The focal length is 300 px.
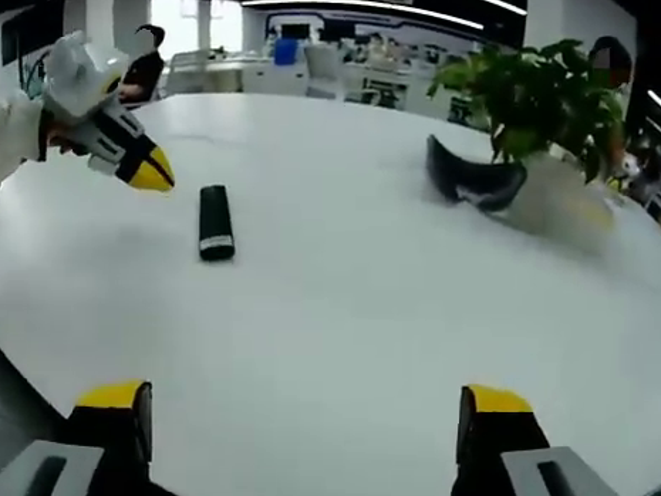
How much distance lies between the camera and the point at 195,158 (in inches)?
19.77

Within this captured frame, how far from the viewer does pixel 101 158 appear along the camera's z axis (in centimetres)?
22.0

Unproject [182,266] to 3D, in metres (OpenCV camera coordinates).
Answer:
(-0.150, 0.019, 0.279)

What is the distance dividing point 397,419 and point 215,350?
0.146 meters

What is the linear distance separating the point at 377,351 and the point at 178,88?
2828 millimetres

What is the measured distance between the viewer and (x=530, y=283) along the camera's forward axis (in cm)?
31.3

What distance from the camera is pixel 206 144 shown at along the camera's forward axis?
566 mm

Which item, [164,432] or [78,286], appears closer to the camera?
[164,432]

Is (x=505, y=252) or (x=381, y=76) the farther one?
(x=381, y=76)

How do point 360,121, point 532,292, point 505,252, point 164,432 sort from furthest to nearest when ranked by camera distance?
point 360,121 > point 505,252 > point 532,292 > point 164,432

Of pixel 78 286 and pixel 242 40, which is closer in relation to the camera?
pixel 78 286

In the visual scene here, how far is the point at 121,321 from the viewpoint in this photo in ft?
0.695

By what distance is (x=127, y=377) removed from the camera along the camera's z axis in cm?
17.5

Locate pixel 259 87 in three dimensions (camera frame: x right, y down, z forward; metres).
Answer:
(-0.620, -1.466, 2.396)

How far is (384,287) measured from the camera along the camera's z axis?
0.288 meters

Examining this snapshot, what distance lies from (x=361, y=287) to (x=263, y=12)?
6511mm

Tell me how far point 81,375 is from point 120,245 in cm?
17.6

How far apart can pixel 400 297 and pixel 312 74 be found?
88.79 inches

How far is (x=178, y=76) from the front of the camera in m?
2.100

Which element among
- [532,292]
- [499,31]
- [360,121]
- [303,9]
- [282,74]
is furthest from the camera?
[303,9]

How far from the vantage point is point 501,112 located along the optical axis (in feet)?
1.330

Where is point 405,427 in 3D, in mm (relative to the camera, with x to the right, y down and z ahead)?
(55, 125, 179)

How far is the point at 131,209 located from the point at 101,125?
0.149 m
